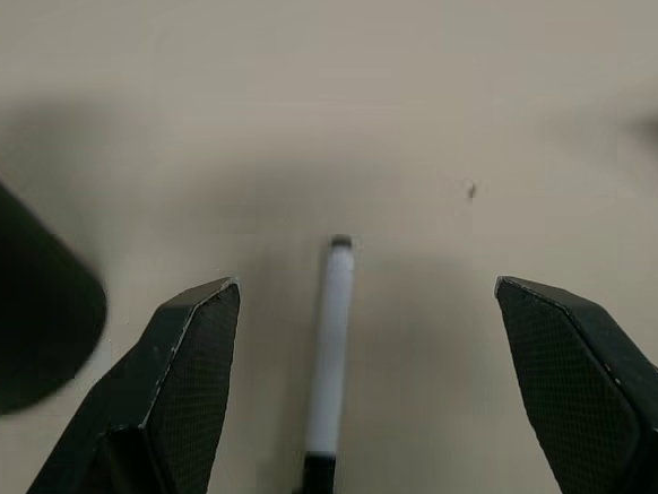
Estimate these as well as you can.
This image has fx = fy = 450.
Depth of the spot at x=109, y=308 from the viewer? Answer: 6.2 inches.
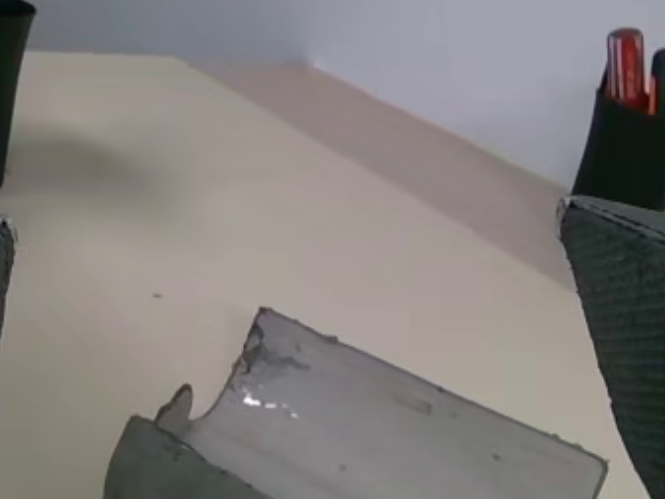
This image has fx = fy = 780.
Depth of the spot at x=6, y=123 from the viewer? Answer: 17.7 inches.
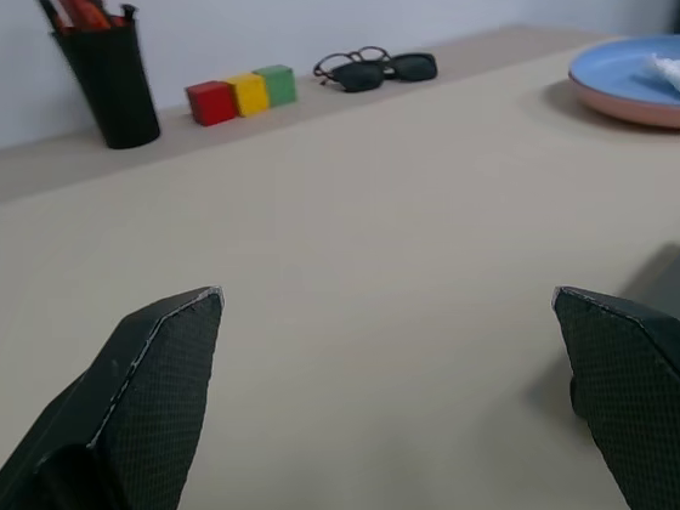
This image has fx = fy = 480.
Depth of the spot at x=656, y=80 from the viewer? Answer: 18.9 inches.
